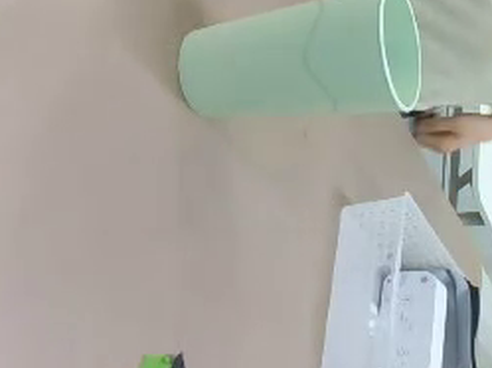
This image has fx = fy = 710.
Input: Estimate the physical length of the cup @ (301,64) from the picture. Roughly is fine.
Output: about 17 cm
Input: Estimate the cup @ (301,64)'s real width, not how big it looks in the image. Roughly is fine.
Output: about 7 cm
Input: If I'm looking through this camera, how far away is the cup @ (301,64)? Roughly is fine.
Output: about 46 cm
